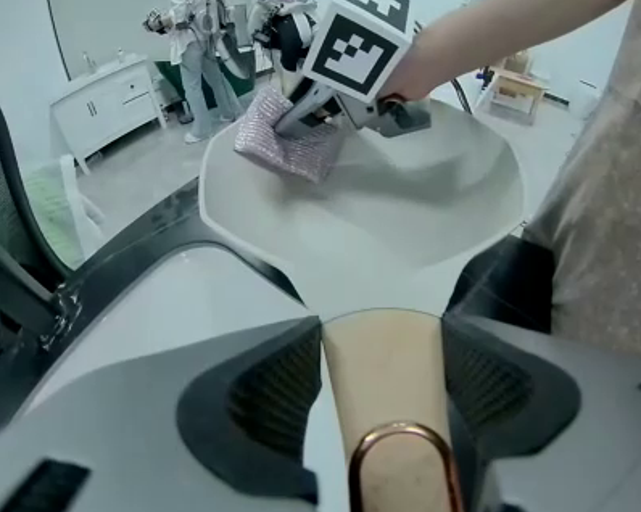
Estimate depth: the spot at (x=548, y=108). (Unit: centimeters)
roughly 198.5 centimeters
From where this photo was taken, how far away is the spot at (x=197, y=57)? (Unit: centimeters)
roughly 152.3 centimeters
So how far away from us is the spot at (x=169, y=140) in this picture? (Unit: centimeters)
roughly 208.0 centimeters
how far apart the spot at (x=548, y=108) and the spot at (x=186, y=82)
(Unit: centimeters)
roughly 439.5 centimeters
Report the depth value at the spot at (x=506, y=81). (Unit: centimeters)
roughly 175.6 centimeters
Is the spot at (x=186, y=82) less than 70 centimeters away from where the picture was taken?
no
